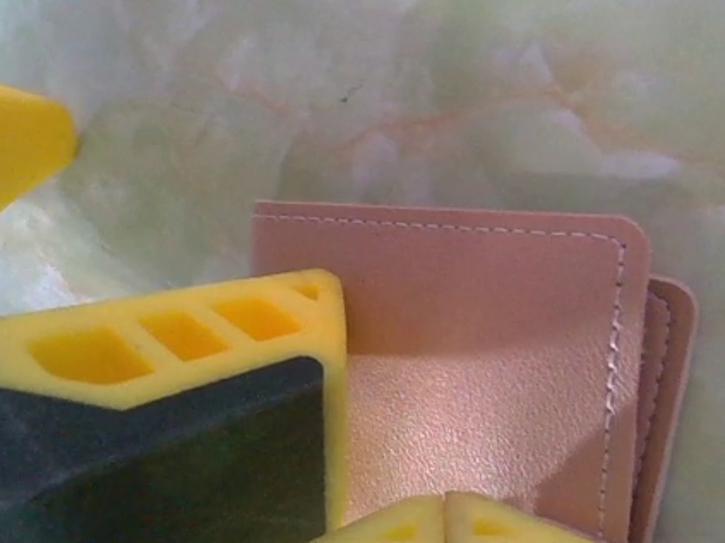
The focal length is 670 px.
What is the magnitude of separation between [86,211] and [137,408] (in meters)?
0.124

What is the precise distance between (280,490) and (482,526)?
0.024 meters

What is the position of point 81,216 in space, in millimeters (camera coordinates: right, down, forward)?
(-71, -14, 177)

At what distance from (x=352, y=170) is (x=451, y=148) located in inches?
0.84

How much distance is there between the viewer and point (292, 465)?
0.080 metres

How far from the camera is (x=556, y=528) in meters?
0.077

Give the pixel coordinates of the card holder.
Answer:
(479, 350)

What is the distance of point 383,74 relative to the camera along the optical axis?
122 millimetres

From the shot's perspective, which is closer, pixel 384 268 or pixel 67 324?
pixel 67 324

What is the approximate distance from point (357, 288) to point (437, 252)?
17mm

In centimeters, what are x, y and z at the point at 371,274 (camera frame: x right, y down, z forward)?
(0.2, 0.1, 11.4)

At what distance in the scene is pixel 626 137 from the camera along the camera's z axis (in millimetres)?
98

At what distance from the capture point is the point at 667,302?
0.094 meters

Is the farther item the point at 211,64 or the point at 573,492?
the point at 211,64

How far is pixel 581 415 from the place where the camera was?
0.310ft

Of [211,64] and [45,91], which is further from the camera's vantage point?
[45,91]

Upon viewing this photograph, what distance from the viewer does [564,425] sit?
0.315 feet

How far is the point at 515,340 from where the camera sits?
0.100m
